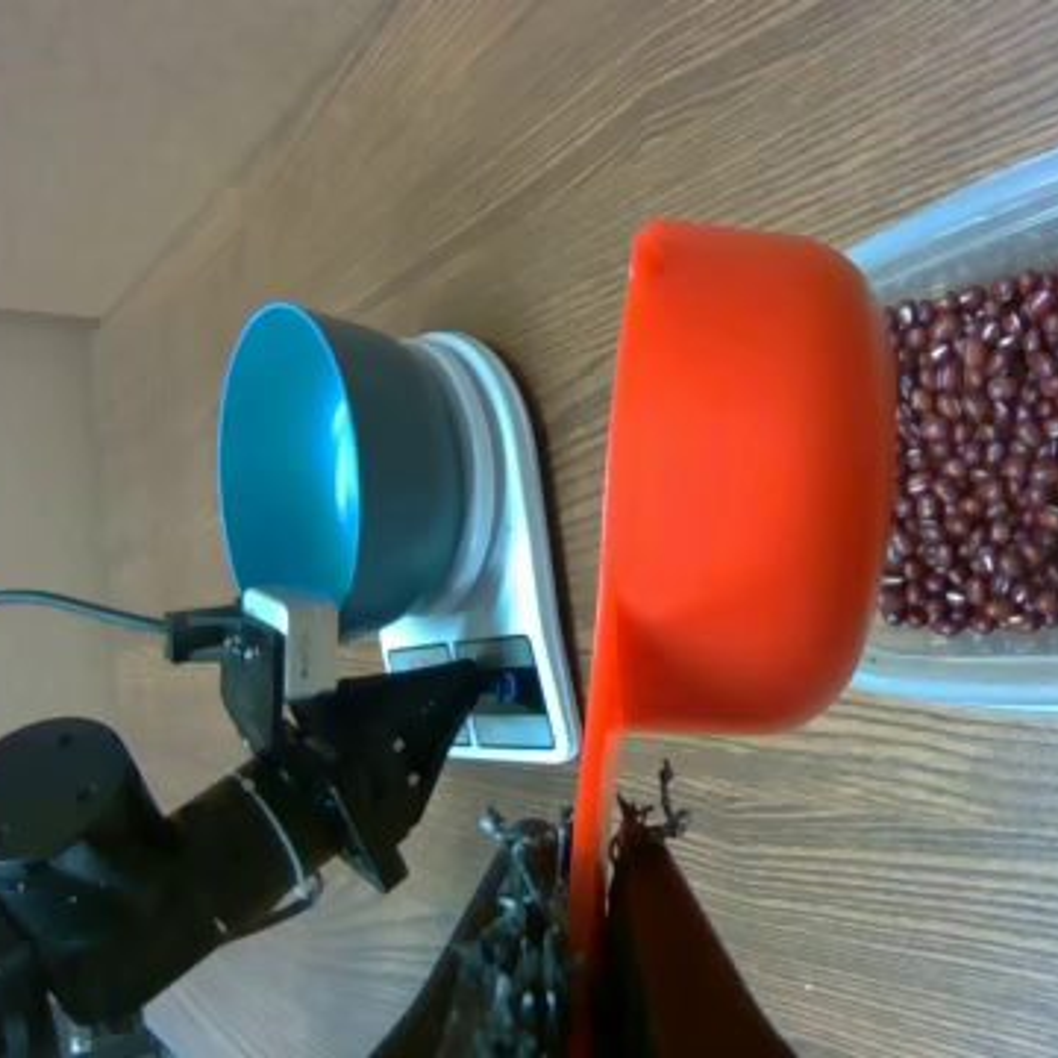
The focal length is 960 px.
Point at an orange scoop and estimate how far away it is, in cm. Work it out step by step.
Pixel: (750, 398)
Opposite edges: (601, 591), (867, 615)
Size in pixels = sqrt((867 - 601)**2 + (615 - 591)**2) = 267 px
Real size ~ 2.6 cm
Distance from the camera = focal length * real size / size in pixels = 960 * 2.6 / 267 = 9.3 cm
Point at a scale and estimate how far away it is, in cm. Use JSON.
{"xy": [483, 621], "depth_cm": 46.7}
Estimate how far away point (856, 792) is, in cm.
33.6
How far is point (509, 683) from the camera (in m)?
0.461
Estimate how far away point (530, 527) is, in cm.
44.1
